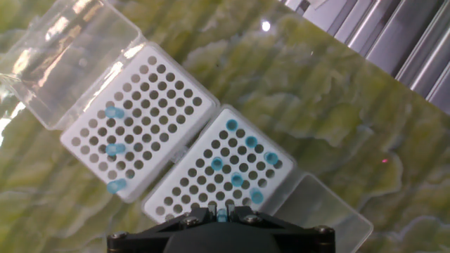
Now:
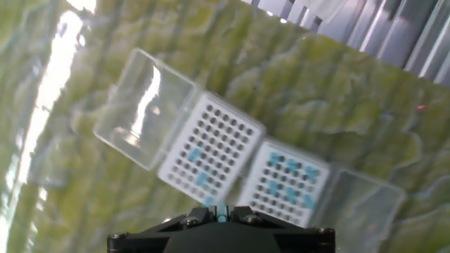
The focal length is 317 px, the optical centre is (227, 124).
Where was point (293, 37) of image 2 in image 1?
[274, 16]
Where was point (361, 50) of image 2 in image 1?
[349, 45]
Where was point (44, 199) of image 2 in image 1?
out of view
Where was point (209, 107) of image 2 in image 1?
[151, 58]
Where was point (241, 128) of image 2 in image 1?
[189, 96]
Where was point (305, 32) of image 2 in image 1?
[289, 13]
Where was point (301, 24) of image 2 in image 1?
[286, 3]
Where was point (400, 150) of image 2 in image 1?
[376, 173]
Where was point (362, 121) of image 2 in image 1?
[337, 130]
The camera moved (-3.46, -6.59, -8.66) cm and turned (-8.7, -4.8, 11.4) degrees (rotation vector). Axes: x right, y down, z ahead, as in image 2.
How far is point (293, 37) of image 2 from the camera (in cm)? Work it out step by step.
Same point in image 1: (274, 16)
Lens distortion: small
Corrected for the turn = (274, 16) rotated by (8.7, 4.8, -11.4) degrees = (276, -54)
Shift in y = -54 - 37 = -91 px
Pixels from centre = -54 - 124 = -178 px
Depth = (focal length × move down - pixels from centre × move ahead) / shift = (317 × (-6.59) - (-178) × (-8.66)) / (-91) = (-2089.03 - 1541.48) / (-91) = -3630.51 / (-91) = 39.9 cm
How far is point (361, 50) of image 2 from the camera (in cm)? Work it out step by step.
Same point in image 1: (349, 45)
Lens distortion: small
Corrected for the turn = (349, 45) rotated by (8.7, 4.8, -11.4) degrees = (364, -40)
Shift in y = -40 - 50 = -90 px
Pixels from centre = -40 - 124 = -164 px
Depth = (focal length × move down - pixels from centre × move ahead) / shift = (317 × (-6.59) - (-164) × (-8.66)) / (-90) = (-2089.03 - 1420.24) / (-90) = -3509.27 / (-90) = 39.0 cm
